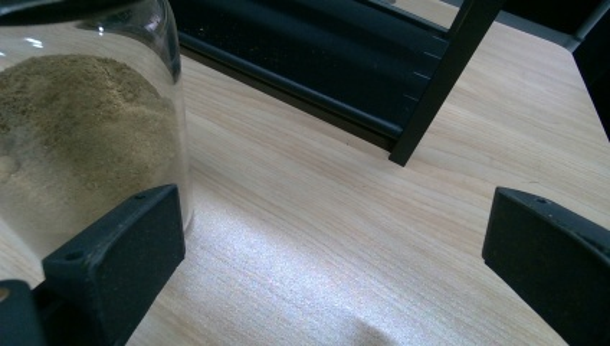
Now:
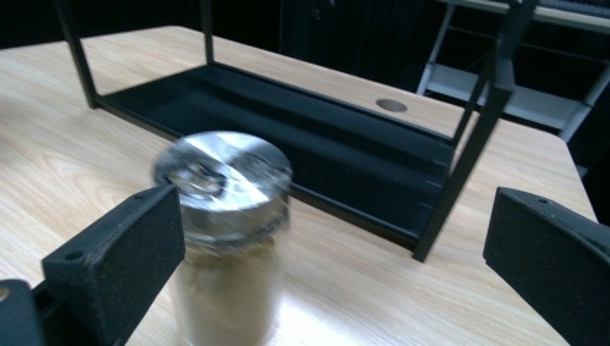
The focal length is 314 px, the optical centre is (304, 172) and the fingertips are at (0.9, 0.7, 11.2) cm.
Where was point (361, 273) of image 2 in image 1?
[320, 174]
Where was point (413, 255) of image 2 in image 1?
[391, 157]
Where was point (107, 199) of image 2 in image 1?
out of view
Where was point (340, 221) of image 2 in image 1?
[298, 111]
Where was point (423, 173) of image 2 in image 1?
[411, 64]
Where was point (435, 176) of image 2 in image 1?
[424, 68]
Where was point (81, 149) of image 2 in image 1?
out of view
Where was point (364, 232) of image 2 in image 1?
[330, 127]
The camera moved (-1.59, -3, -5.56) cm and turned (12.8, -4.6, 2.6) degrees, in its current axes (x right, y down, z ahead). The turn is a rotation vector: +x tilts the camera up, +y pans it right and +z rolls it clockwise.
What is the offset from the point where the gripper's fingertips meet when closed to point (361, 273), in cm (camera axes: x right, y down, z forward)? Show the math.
Match in image 1: (320, 174)
Lens distortion: small
Without the rotation = (320, 174) rotated by (-12.8, 4.6, -2.6) degrees = (348, 244)
Shift in y = 244 − 273 = -29 px
Pixels from centre = 244 − 172 = 72 px
Depth = (focal length × move down − pixels from centre × move ahead) / shift = (314 × (-3) − 72 × (-5.56)) / (-29) = (-942 − (-400.32)) / (-29) = -541.68 / (-29) = 18.7 cm
Right of the camera = (x − centre x) × depth / focal length = (361 − 304) × 18.7 / 314 = 3.4 cm
Down from the camera = (y − centre y) × depth / focal length = (273 − 172) × 18.7 / 314 = 6.0 cm
Offset = (right, down, depth) − fingertips = (3.4, 6.0, 18.7) − (0.9, 0.7, 11.2) = (2.5, 5.3, 7.5) cm
Between the fingers? no
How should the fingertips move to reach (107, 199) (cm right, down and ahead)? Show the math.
Match in image 1: out of view, so can't triangulate
Depth by eye ≈ 20.5 cm
Right of the camera = (x − centre x) × depth / focal length = (107 − 304) × 20.5 / 314 = -12.9 cm
Down from the camera = (y − centre y) × depth / focal length = (199 − 172) × 20.5 / 314 = 1.8 cm
Offset = (right, down, depth) − fingertips = (-12.9, 1.8, 20.5) − (0.9, 0.7, 11.2) = (-13.8, 1.1, 9.3) cm
Between the fingers? no
